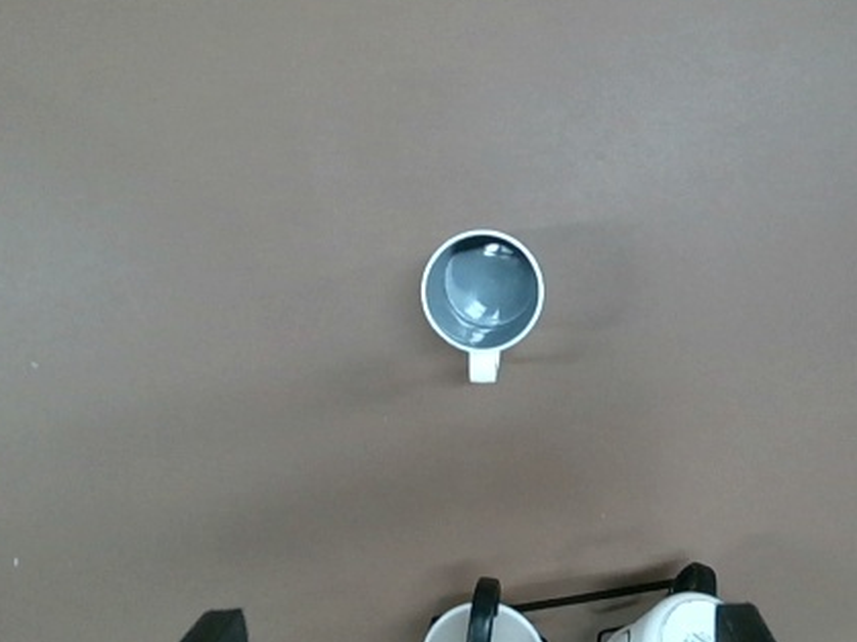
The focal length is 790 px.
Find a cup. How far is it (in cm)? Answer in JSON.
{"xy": [481, 283], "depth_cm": 59.9}
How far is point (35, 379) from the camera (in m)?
0.635
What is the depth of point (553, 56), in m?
0.591
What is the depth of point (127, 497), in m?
0.648
